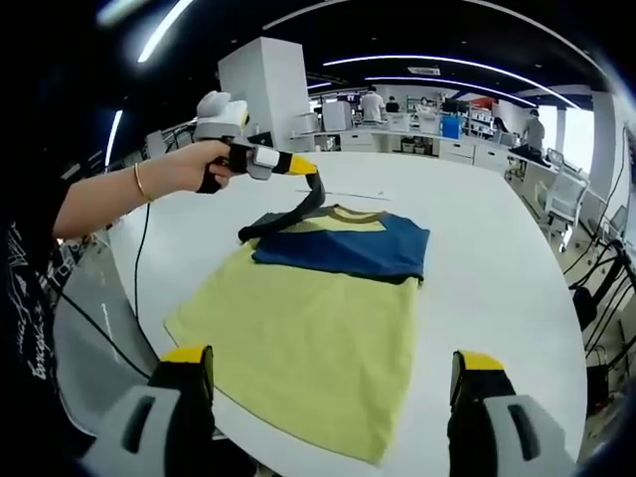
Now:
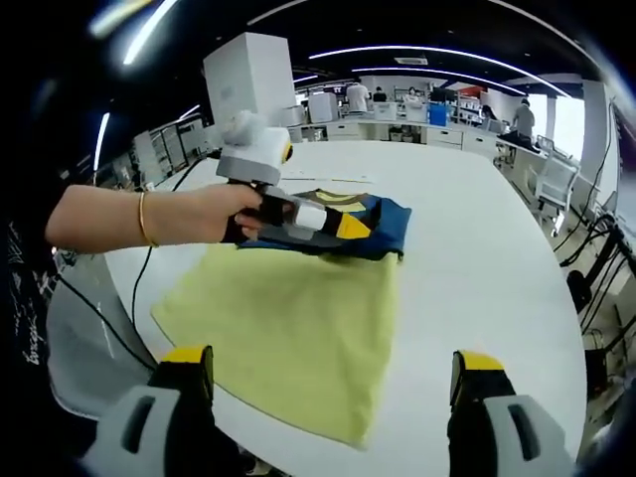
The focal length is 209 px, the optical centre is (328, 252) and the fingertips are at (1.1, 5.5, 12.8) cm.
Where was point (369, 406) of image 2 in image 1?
[389, 428]
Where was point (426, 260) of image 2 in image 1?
[443, 283]
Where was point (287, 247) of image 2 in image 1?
[306, 266]
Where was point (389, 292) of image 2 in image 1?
[409, 317]
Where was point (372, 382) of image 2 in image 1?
[392, 406]
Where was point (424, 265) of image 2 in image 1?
[441, 289]
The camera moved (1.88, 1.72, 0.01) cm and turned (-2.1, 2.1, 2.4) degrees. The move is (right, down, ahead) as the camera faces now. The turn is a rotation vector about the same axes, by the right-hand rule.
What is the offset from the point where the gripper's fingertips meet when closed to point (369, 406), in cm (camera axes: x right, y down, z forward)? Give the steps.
Same point in image 1: (389, 428)
Lens distortion: too large to triangulate
Depth ≈ 14.8 cm
Right of the camera ≈ 3.7 cm
Down from the camera ≈ 13.8 cm
From the fingertips = (right, down, depth) - fingertips = (3.7, 13.8, 14.8) - (1.1, 5.5, 12.8) = (2.6, 8.3, 2.0) cm
Is that point where the fingertips would close? no
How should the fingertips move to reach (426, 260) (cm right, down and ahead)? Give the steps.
Same point in image 1: (443, 283)
Lens distortion: too large to triangulate
Depth ≈ 27.4 cm
Right of the camera ≈ 14.0 cm
Down from the camera ≈ 1.2 cm
From the fingertips = (right, down, depth) - fingertips = (14.0, 1.2, 27.4) - (1.1, 5.5, 12.8) = (12.9, -4.3, 14.6) cm
Is that point where the fingertips would close? no
